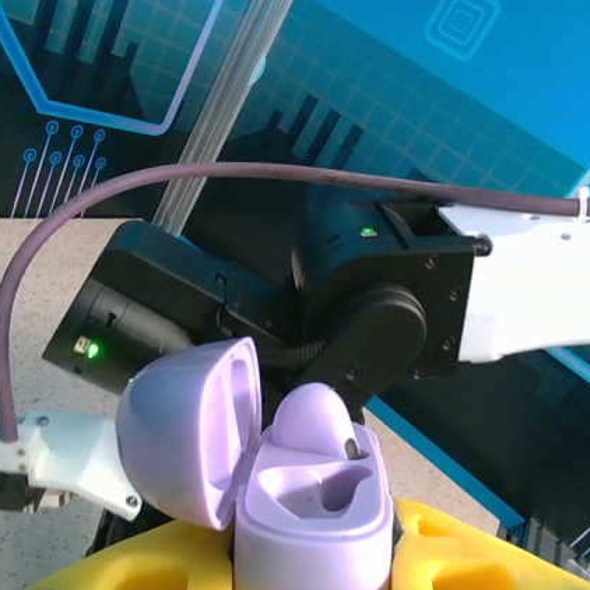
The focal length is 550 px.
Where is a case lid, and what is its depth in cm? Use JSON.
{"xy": [188, 415], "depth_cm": 6.7}
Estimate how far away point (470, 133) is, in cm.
70.8
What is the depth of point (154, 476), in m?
0.069
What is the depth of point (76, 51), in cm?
61.9
